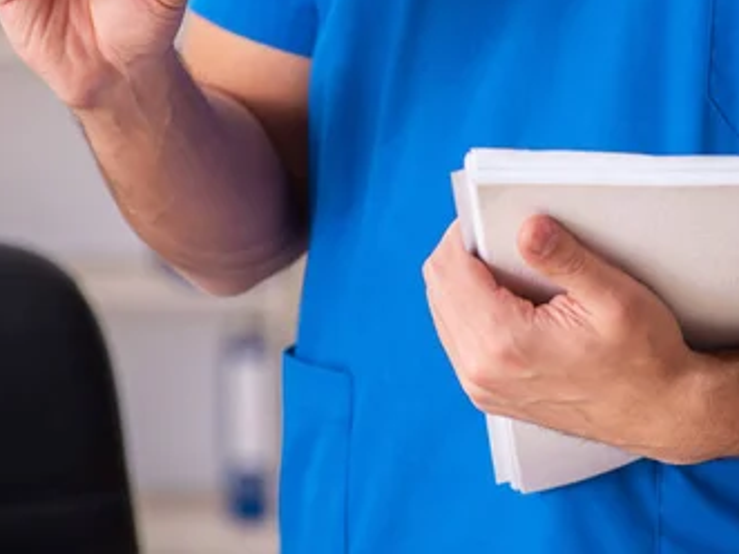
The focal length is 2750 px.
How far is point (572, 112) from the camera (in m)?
1.674
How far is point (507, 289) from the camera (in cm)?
147.4
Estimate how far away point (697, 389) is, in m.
1.474
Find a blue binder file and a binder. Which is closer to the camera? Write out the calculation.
Blue binder file: pixel (246, 423), depth: about 369.6 cm
Binder: pixel (706, 251), depth: about 146.0 cm
Compare the depths: 146.0 < 369.6
Closer: binder
